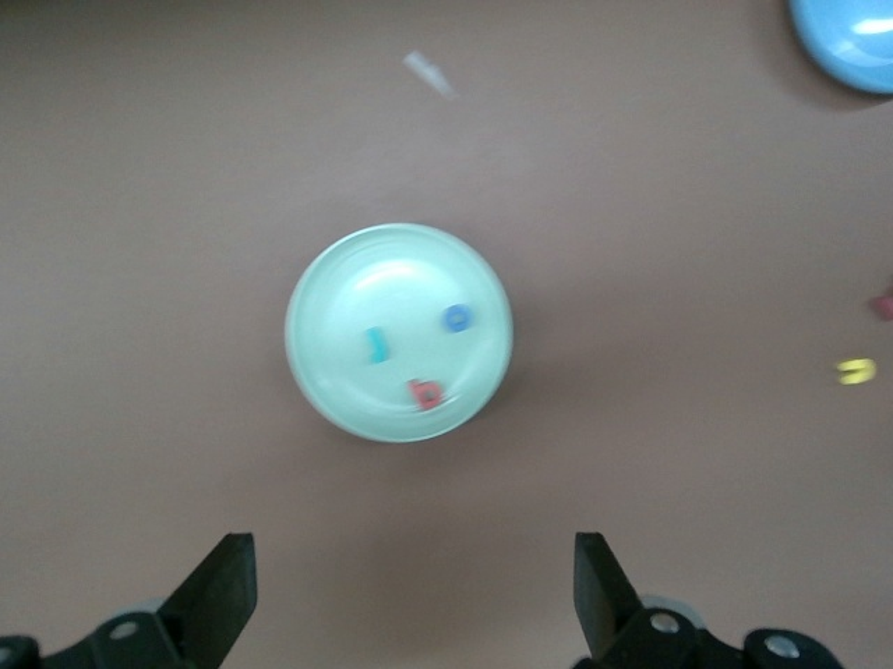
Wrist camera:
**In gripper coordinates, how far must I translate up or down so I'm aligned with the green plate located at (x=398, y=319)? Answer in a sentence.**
Go 52 millimeters up.

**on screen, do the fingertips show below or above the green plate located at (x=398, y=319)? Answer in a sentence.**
The fingertips appear below the green plate located at (x=398, y=319) in the picture.

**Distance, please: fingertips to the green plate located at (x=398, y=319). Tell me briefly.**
Around 347 millimeters, I'd say.

